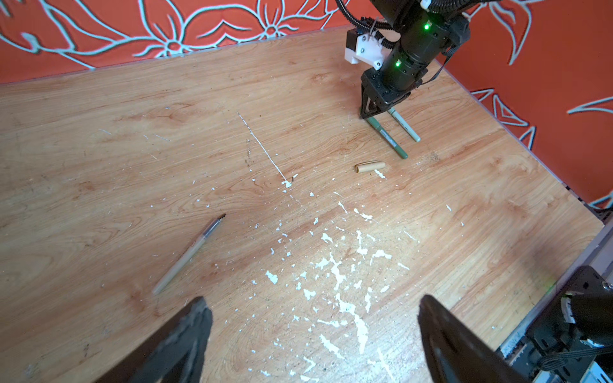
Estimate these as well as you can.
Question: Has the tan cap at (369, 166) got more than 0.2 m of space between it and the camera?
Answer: yes

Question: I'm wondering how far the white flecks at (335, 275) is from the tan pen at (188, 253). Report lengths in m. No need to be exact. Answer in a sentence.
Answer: Measured point to point, the tan pen at (188, 253) and the white flecks at (335, 275) are 0.21 m apart.

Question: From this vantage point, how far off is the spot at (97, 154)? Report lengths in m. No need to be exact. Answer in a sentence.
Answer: Looking through the camera, the spot at (97, 154) is about 0.34 m away.

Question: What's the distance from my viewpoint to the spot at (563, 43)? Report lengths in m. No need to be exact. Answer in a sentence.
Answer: The camera's distance to the spot at (563, 43) comes out to 0.46 m.

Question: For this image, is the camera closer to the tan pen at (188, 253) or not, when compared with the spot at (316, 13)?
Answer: yes

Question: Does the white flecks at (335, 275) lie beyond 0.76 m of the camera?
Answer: no

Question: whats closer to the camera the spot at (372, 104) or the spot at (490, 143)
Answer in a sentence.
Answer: From the camera's viewpoint, the closer of the spot at (372, 104) and the spot at (490, 143) is the spot at (372, 104).

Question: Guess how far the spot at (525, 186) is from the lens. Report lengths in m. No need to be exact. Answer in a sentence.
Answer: The camera's distance to the spot at (525, 186) comes out to 0.45 m.

